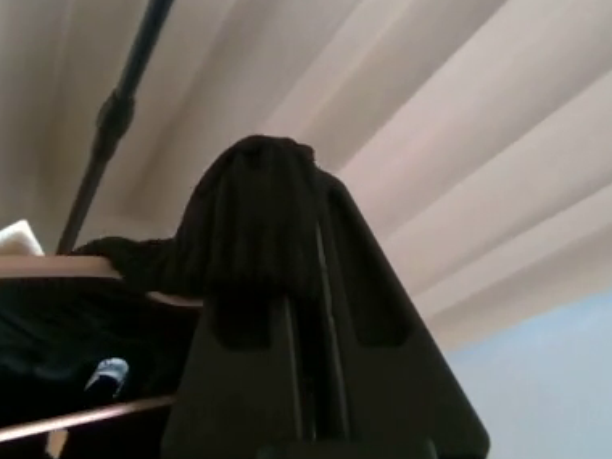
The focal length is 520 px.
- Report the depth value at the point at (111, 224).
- ~115.0cm
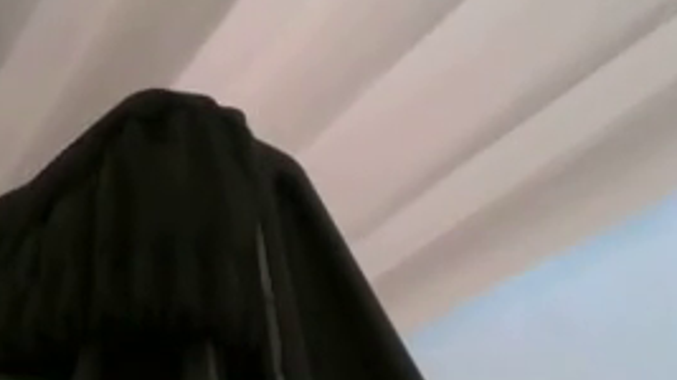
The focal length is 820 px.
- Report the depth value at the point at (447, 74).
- ~87.2cm
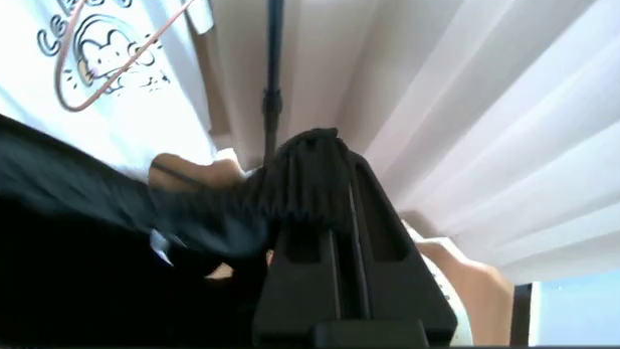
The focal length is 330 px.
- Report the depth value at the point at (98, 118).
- ~65.5cm
